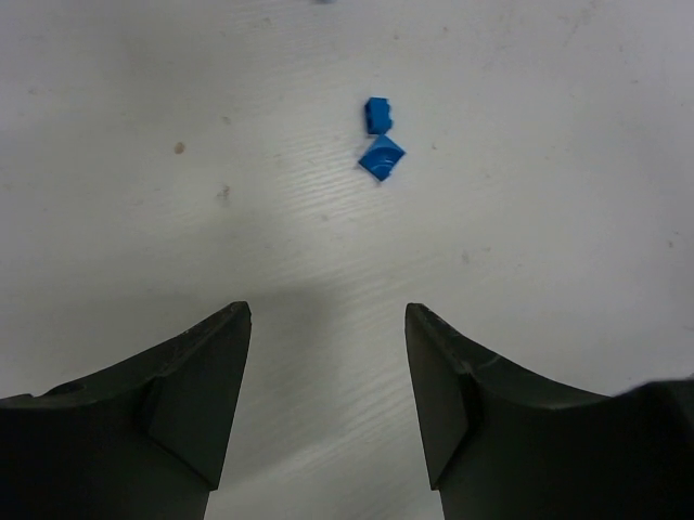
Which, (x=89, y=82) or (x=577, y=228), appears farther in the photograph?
(x=577, y=228)

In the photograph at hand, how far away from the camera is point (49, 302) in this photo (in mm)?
157

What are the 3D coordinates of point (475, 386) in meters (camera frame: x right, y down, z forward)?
(0.023, 0.022, 0.076)

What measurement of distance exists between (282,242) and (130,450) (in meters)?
0.13

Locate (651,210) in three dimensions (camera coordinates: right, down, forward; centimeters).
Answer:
(18.9, -3.5, 26.3)

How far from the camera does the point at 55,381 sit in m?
0.15

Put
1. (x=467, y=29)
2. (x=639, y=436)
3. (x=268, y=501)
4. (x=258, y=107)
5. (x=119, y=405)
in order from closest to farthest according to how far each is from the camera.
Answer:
(x=639, y=436) → (x=119, y=405) → (x=268, y=501) → (x=258, y=107) → (x=467, y=29)

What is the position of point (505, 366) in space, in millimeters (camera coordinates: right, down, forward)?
(33, 21, 88)

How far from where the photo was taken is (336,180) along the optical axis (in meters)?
0.20

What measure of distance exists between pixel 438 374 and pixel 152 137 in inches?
6.03

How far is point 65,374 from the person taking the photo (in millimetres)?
155

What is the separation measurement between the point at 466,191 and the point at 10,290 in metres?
0.20

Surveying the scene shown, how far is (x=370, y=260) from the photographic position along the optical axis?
199 millimetres

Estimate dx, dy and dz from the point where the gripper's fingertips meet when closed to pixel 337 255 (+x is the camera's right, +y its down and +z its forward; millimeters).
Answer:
(0, -21, 45)

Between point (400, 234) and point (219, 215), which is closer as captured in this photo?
point (219, 215)

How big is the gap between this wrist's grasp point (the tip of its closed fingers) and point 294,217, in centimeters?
6.0

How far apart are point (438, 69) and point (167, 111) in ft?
0.47

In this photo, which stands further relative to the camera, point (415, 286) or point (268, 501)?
point (415, 286)

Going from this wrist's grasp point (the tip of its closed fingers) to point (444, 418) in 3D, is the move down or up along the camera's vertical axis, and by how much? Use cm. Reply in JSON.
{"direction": "down", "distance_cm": 1.8}

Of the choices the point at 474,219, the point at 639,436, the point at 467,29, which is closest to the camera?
the point at 639,436

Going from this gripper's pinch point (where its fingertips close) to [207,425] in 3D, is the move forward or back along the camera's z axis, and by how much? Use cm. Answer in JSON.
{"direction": "back", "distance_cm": 4.8}

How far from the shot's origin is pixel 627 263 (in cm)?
24.9

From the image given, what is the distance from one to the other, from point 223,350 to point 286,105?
0.13 meters

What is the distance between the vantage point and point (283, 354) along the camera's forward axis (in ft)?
0.59

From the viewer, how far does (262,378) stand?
0.18m

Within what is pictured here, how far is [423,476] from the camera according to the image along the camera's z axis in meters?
0.19

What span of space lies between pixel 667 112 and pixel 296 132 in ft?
0.85
